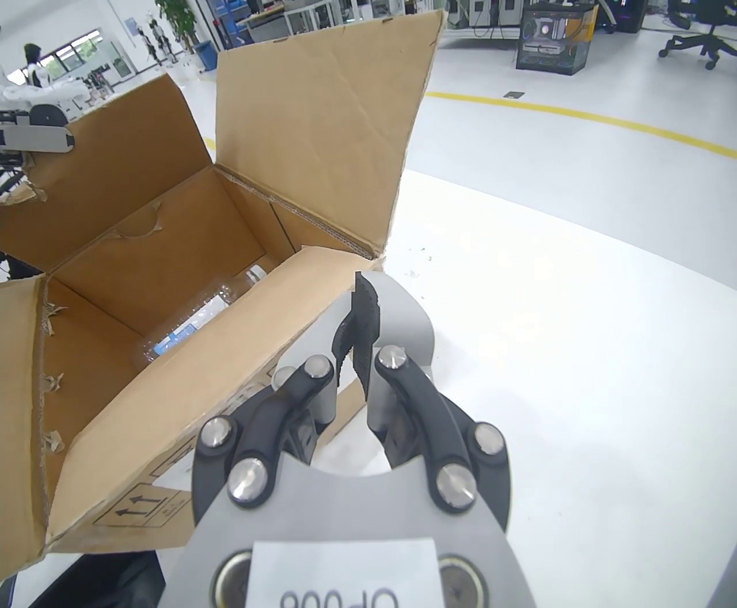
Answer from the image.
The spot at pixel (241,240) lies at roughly 40.1 cm from the camera.
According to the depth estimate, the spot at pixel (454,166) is 153.7 cm from the camera.
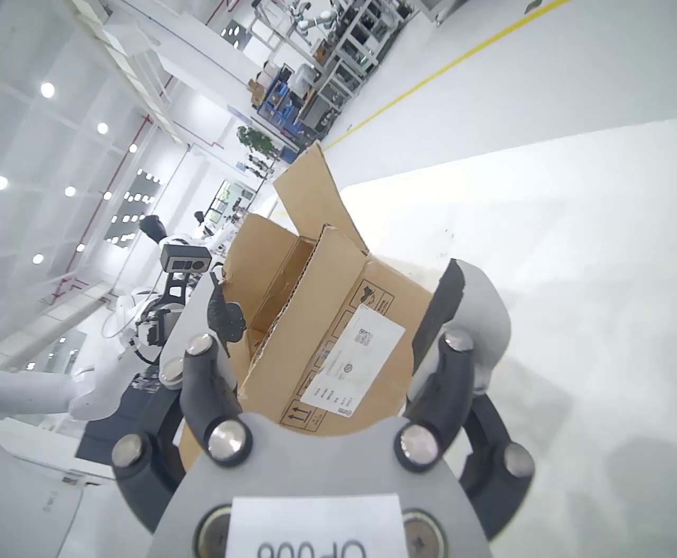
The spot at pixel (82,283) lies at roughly 572.5 cm from the camera.
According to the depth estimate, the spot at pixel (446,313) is 8.7 cm from the camera.
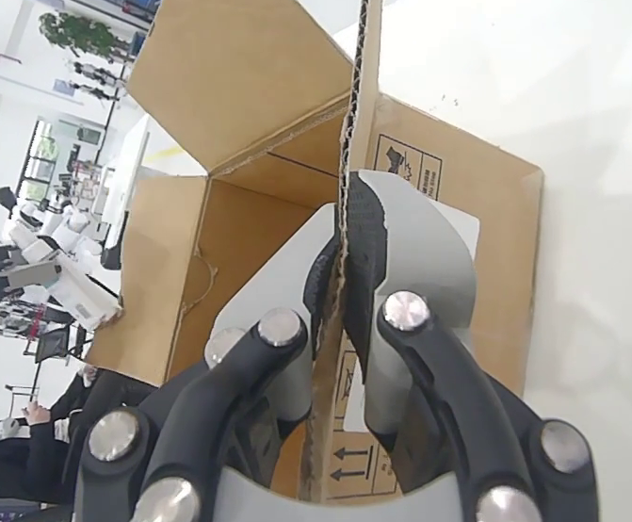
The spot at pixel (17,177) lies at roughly 622.3 cm from the camera.
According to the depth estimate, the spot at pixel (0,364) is 586.9 cm from the camera.
